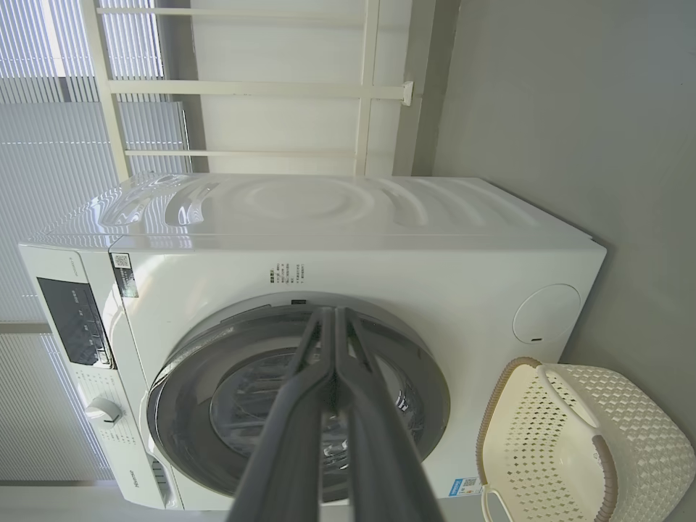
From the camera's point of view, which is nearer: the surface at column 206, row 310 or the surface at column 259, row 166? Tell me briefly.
The surface at column 206, row 310, it seems.

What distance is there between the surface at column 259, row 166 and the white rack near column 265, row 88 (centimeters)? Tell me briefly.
It's about 21.6 cm.

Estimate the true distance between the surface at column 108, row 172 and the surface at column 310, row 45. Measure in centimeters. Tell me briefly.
The distance is about 66.7 cm.

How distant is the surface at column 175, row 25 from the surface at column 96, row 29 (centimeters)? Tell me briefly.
Around 19.1 cm.

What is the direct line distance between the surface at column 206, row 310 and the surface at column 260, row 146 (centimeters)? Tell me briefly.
That's roughly 71.7 cm.

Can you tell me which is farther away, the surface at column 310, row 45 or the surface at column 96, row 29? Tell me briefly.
The surface at column 310, row 45 is the more distant one.

